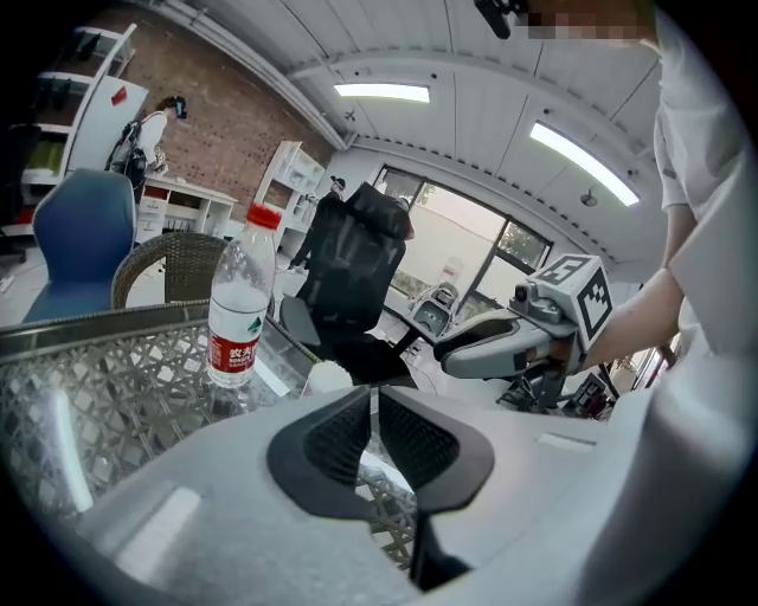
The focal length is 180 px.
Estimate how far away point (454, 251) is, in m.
2.986
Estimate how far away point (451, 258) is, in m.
2.531
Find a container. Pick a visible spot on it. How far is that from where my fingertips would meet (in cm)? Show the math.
Where the fingertips would meet: at (388, 381), depth: about 11.0 cm
Container: at (328, 378), depth: about 20.6 cm
Forward = object depth - fingertip depth = 20.6 - 11.0 = 9.6 cm
Right of the fingertips: about -6.7 cm
Down from the fingertips: about 4.3 cm
Distance = sqrt(forward^2 + right^2 + down^2) = sqrt(9.6^2 + (-6.7)^2 + 4.3^2) = 12.5 cm
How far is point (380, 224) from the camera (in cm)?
79.8
